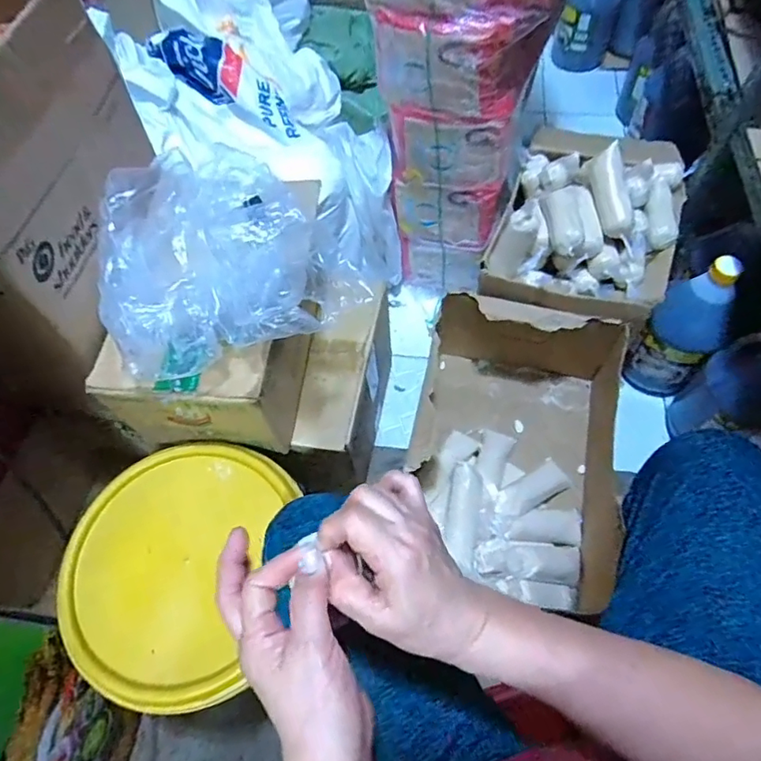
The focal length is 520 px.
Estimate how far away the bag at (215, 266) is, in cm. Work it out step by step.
Edges: (172, 152), (172, 382)
Physical span ≈ 26.1 cm
Apparent span = 382 - 152 = 230 px
Distance from the camera = focal length × physical span / apparent span = 520 × 26.1 / 230 = 59.0 cm
